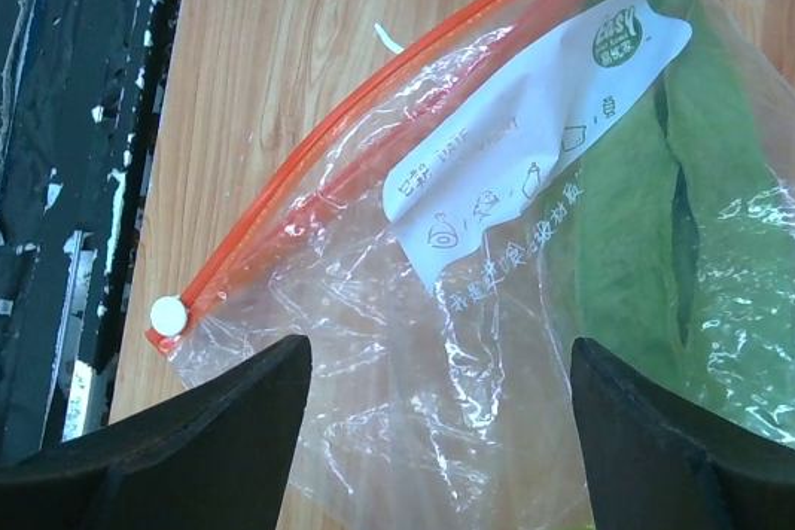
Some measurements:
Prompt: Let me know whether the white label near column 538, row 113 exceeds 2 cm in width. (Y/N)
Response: Y

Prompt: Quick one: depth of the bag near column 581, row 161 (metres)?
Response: It's about 0.197 m away.

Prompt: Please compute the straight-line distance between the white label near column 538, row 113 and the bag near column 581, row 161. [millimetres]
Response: 22 mm

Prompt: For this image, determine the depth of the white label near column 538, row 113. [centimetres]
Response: Approximately 19.3 cm.

